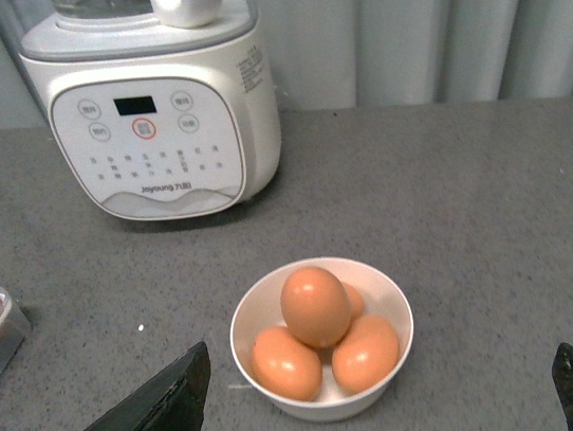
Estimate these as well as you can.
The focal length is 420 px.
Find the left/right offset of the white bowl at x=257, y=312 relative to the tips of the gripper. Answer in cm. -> left 6.6 centimetres
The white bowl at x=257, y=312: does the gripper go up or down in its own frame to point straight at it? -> down
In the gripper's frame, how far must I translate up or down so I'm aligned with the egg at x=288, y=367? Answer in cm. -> down 11.7 centimetres
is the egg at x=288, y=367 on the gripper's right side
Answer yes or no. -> no
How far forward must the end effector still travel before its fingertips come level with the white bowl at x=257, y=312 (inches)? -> around 6.4 inches
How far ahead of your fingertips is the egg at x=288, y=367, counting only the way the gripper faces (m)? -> around 0.115 metres
